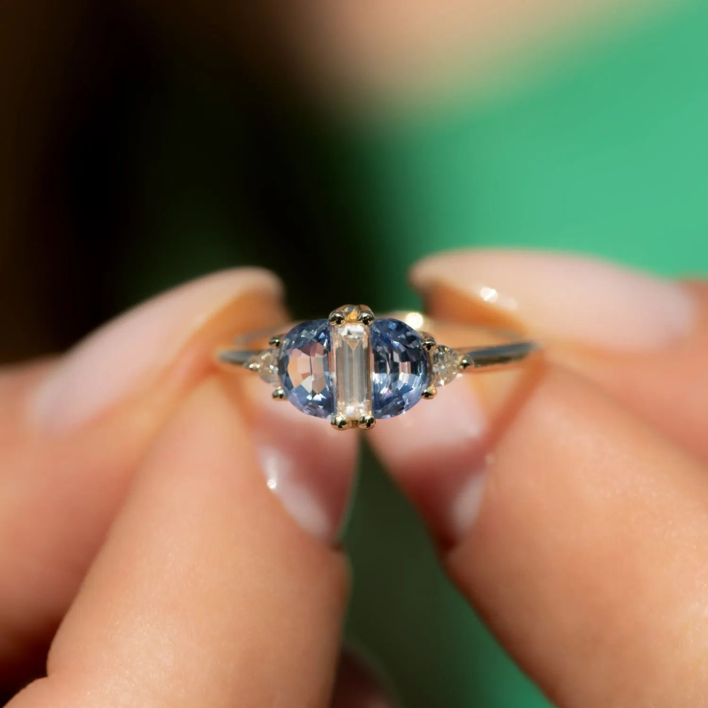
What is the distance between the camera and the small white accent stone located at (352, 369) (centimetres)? 6.2cm
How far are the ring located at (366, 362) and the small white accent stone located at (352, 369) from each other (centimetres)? 0.1cm
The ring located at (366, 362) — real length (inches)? 0.7in
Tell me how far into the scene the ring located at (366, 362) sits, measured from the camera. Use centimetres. 6.2cm
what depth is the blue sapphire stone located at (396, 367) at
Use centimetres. 6.2cm
